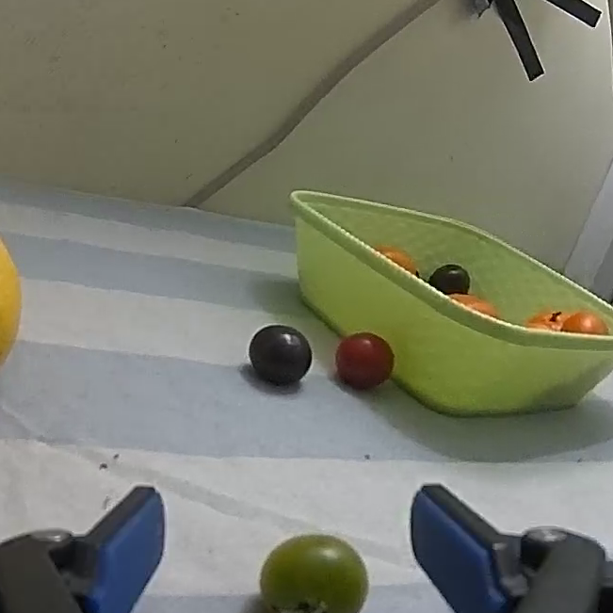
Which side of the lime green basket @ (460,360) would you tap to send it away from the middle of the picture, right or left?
left

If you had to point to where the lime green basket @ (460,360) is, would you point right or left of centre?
right

